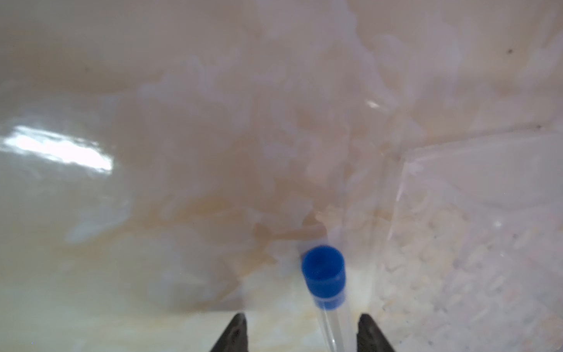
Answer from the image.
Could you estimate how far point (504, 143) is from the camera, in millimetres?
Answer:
Approx. 104 millimetres.
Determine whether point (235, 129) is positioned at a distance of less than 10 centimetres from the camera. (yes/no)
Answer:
Yes.
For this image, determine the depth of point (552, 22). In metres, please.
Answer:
Approx. 0.084 metres.
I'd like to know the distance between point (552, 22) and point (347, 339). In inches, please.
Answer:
Approx. 6.2 inches.
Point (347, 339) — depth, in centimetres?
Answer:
Approx. 14.0 centimetres.
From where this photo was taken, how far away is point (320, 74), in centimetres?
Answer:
Approx. 7.2 centimetres.
